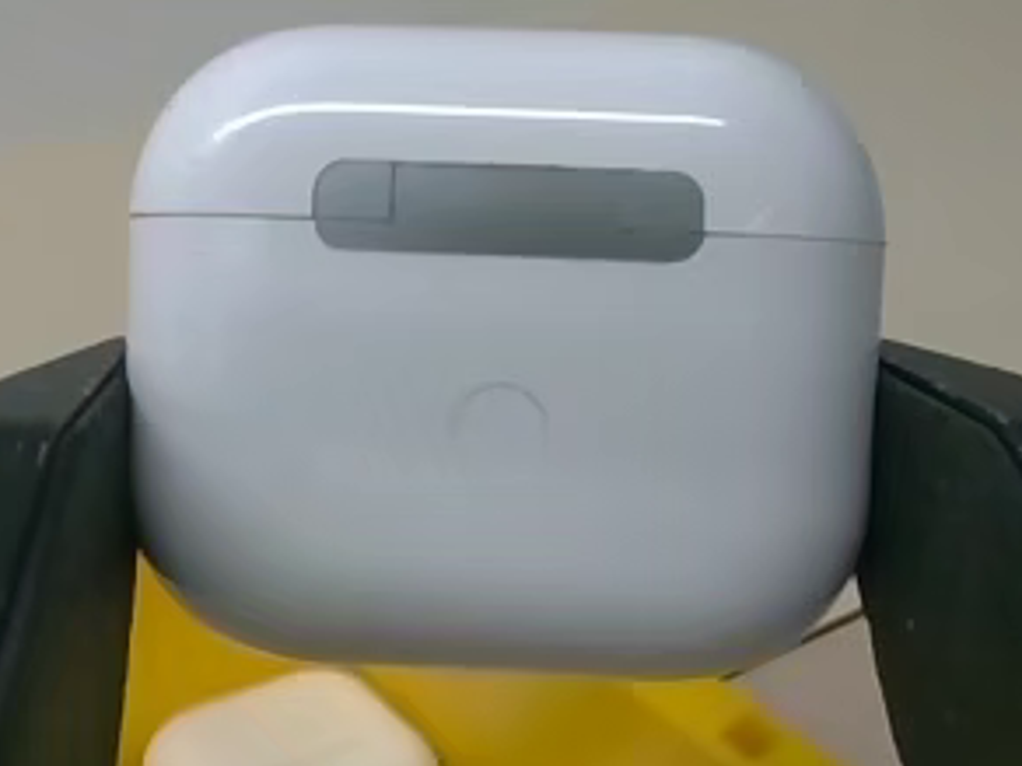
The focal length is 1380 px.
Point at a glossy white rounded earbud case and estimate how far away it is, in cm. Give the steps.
Location: (505, 313)
Endpoints: (129, 331), (874, 365)
Size in the image = sqrt((874 - 129)^2 + (365 - 331)^2) = 746 px
Real size ≈ 4.8 cm
Distance from the camera = focal length * real size / size in the image = 1380 * 4.8 / 746 = 8.9 cm
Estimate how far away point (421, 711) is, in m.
0.257
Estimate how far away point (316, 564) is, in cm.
8.9
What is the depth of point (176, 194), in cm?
8.9
